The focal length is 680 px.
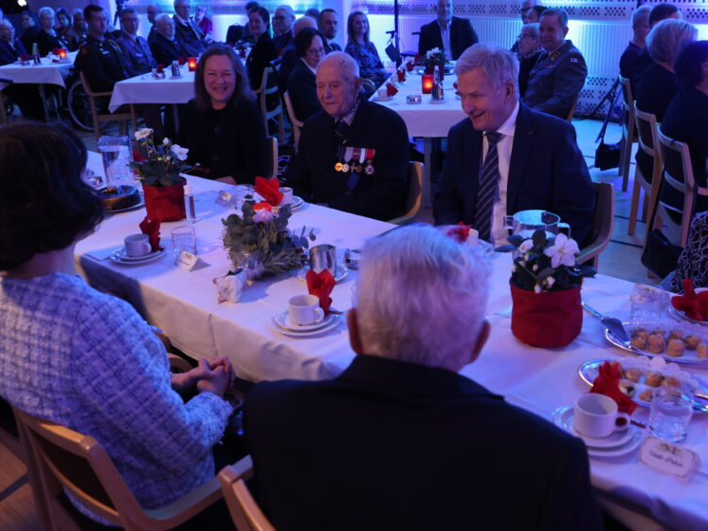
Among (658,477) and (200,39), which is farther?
(200,39)

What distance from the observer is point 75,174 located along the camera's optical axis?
1.49 metres

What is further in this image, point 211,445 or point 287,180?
point 287,180

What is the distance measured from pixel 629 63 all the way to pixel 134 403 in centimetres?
603

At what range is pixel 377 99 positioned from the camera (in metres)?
5.63

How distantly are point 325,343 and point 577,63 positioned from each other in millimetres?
4531

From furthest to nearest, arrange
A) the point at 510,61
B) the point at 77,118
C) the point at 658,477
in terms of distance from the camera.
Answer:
1. the point at 77,118
2. the point at 510,61
3. the point at 658,477

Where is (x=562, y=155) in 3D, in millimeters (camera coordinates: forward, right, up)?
(2721, 850, 450)

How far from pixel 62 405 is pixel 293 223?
1.49 m

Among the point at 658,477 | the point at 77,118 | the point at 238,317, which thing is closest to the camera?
the point at 658,477

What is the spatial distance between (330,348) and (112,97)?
637cm

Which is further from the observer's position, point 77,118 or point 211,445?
point 77,118

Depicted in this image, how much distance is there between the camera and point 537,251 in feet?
5.33

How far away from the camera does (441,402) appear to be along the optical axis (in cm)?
98

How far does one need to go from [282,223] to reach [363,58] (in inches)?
250

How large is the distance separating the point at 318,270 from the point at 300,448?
1107 millimetres

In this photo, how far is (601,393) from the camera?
54.7 inches

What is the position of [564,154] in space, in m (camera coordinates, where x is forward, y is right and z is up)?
(2.72, 0.86, 0.45)

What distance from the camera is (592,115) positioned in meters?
9.03

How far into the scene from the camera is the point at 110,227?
282 cm

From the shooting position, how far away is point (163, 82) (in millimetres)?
7064

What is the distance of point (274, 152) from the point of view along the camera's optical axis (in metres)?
3.83

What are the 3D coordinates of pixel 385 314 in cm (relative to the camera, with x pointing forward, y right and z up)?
(106, 5, -8)
